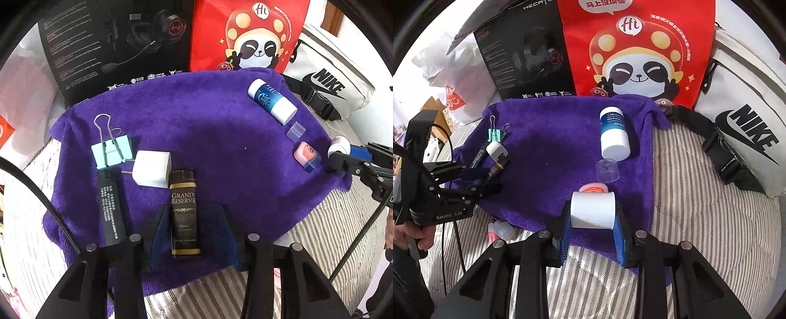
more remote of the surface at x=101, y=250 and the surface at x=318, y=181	The surface at x=318, y=181
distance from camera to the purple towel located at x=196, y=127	6.7 inches
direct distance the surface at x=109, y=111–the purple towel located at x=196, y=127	4.4 inches
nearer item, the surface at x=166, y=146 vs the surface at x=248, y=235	The surface at x=248, y=235
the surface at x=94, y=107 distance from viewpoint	5.7 inches
